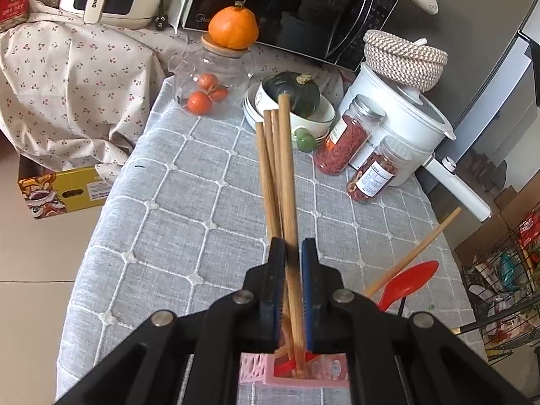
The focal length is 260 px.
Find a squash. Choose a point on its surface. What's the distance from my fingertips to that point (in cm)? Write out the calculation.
Where the fingertips would meet: pixel (293, 248), depth: about 13.1 cm
Squash: pixel (304, 93), depth: about 42.8 cm
Ahead = object depth - fingertip depth = 42.8 - 13.1 = 29.7 cm
Right of the fingertips: about 1.8 cm
Down from the fingertips: about -18.4 cm
Total distance = sqrt(ahead^2 + right^2 + down^2) = sqrt(29.7^2 + 1.8^2 + (-18.4)^2) = 35.0 cm
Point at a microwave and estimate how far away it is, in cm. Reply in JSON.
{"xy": [313, 1], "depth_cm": 44.2}
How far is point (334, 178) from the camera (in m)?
0.463
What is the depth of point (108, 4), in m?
0.295
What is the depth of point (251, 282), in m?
0.088
